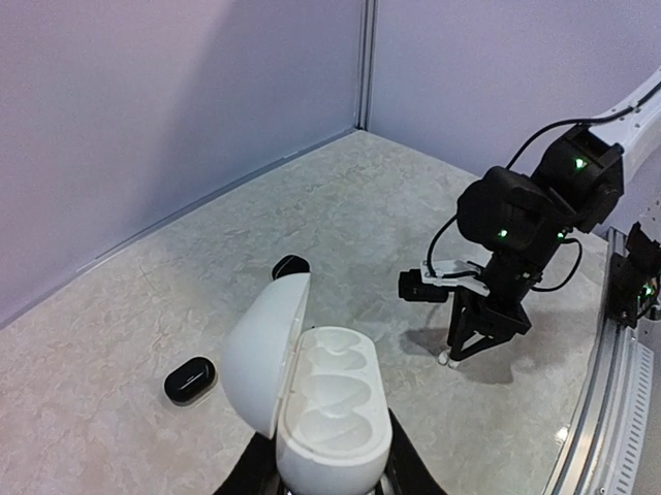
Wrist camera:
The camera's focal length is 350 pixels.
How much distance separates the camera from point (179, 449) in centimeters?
31.5 centimeters.

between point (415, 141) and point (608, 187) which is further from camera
Point (415, 141).

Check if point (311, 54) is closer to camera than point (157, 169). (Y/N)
N.

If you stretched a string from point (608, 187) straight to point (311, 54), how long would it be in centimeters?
68.2 centimeters.

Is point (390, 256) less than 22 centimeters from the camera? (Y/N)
N.

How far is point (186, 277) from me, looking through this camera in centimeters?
50.7 centimeters.

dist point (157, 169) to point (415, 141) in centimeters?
65.6 centimeters.

